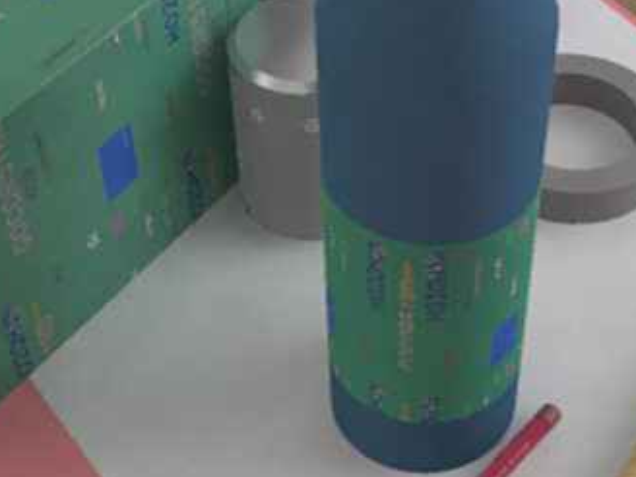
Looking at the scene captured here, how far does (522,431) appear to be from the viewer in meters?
0.68

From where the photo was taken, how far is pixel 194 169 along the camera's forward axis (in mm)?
758

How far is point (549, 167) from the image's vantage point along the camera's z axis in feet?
2.52

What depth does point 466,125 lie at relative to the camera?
1.683ft

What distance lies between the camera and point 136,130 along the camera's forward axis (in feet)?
2.30

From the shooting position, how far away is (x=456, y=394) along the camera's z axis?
630 millimetres

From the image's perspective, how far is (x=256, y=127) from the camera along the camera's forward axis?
2.353ft

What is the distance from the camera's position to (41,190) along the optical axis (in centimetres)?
66.1
